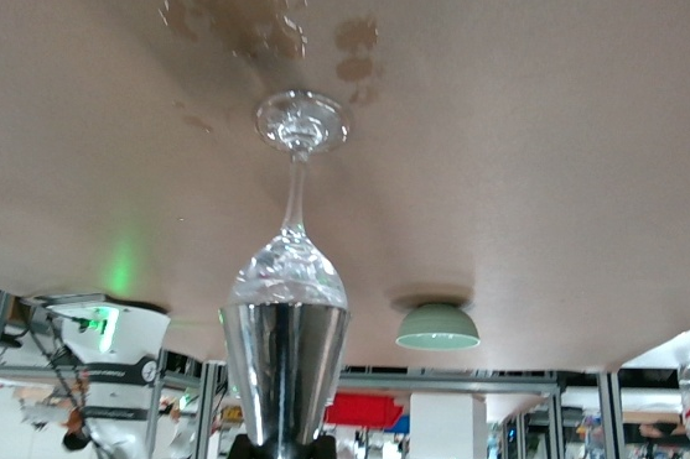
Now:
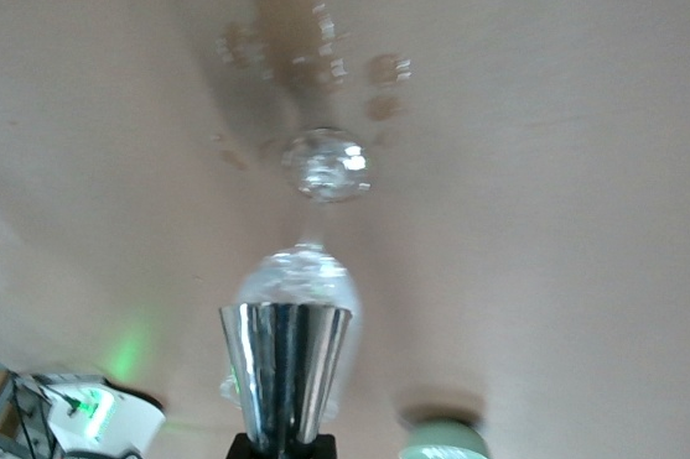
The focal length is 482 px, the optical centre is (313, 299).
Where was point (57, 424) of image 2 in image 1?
[71, 341]
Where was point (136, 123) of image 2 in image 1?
[84, 97]
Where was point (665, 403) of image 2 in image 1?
[642, 282]
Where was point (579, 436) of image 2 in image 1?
[560, 308]
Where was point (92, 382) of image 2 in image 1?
[95, 301]
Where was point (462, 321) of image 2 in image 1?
[449, 236]
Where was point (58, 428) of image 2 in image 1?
[74, 344]
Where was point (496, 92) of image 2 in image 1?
[481, 48]
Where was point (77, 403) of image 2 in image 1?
[86, 322]
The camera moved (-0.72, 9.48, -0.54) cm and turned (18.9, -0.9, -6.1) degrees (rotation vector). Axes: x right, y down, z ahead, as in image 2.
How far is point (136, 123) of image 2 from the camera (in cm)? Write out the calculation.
Match in image 1: (84, 97)
Lens distortion: small
Without the rotation = (84, 97) rotated by (-18.9, 0.9, 6.1) degrees = (124, 247)
Parallax in y = 247 - 123 = 124 px
Pixels from centre = 247 - 299 = -52 px
Depth = (focal length * move down - pixels from centre * move ahead) / parallax = (482 * 9.48 - (-52) * (-0.54)) / 124 = (4569.36 - 28.08) / 124 = 4541.28 / 124 = 36.6 cm
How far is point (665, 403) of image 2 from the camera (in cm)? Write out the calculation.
Match in image 1: (642, 282)
Lens distortion: small
Without the rotation = (642, 282) rotated by (-18.9, 0.9, 6.1) degrees = (664, 485)
Parallax in y = 485 - 403 = 82 px
Pixels from centre = 485 - 299 = 186 px
Depth = (focal length * move down - pixels from centre * move ahead) / parallax = (482 * 9.48 - 186 * (-0.54)) / 82 = (4569.36 - (-100.44)) / 82 = 4669.8 / 82 = 56.9 cm
